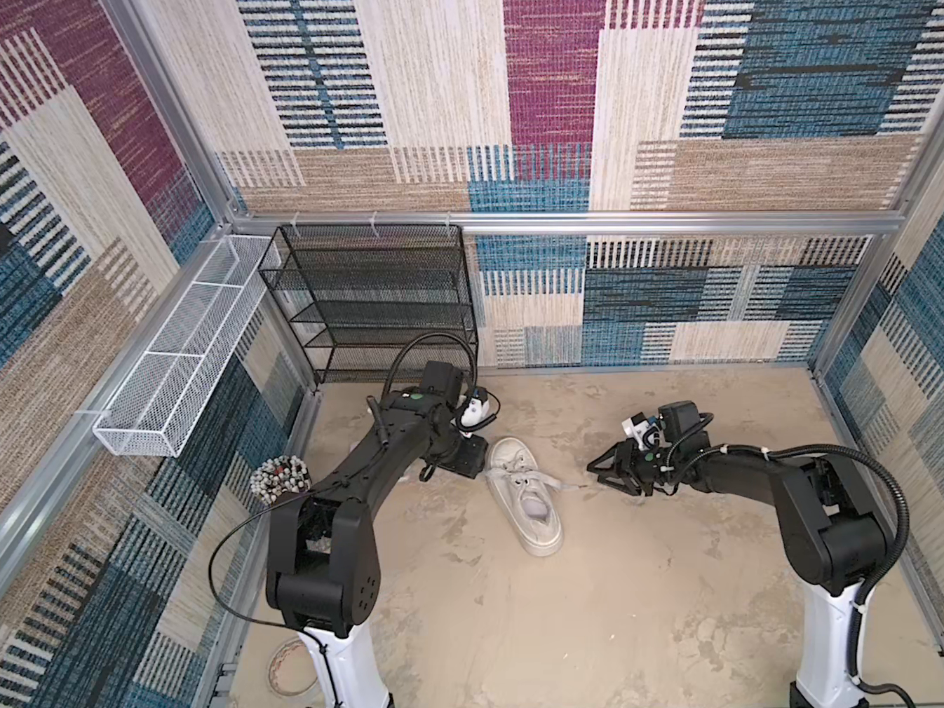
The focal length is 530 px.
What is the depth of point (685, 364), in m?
1.272
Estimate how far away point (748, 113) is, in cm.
83.7
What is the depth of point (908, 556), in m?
0.983
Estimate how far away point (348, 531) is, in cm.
49.7
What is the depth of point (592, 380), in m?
1.228
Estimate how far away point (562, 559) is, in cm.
94.5
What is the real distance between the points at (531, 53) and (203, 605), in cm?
99.6
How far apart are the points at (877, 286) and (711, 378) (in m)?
0.363
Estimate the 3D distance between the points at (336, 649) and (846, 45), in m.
1.037
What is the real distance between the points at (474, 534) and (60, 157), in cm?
76.1
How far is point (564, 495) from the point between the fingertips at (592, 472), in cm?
8.0
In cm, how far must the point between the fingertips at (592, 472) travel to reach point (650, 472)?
12.6
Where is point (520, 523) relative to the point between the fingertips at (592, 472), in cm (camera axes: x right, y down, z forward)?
-13.1, 8.3, -5.6
